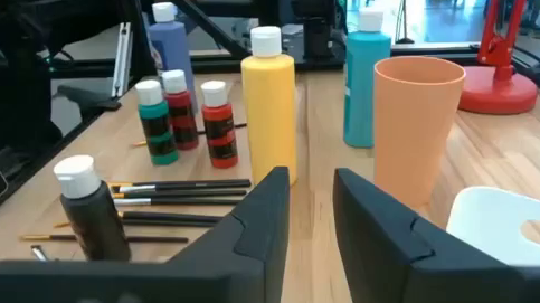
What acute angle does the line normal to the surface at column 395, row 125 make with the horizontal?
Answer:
7°.
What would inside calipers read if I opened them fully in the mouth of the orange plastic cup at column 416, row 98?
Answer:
7.0 cm.
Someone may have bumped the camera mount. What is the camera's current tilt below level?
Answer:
31°.
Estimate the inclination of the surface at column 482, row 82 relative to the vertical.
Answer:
89°.
